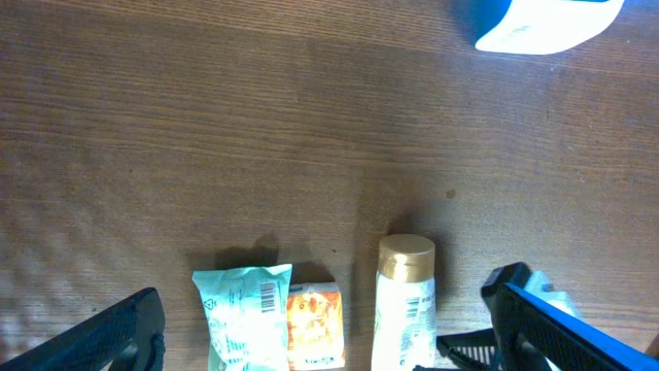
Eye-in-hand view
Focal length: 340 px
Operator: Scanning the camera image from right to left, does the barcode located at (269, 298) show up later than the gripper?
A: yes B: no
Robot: A: yes
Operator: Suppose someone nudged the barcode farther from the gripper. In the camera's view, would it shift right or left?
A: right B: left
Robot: B: left
